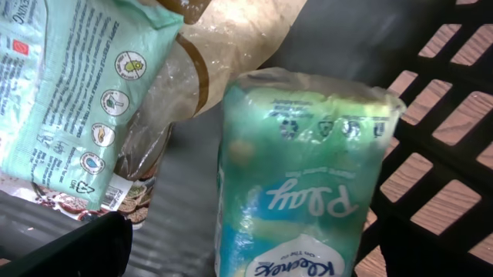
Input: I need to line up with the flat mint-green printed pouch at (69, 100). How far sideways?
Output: It comes to 9.6 centimeters to the left.
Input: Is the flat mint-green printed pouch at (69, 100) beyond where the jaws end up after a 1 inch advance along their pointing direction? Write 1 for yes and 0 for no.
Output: 1
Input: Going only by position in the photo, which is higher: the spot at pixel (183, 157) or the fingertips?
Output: The spot at pixel (183, 157) is higher in the photo.
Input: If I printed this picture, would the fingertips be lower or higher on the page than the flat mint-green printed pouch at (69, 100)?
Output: In the picture, the fingertips appear lower than the flat mint-green printed pouch at (69, 100).
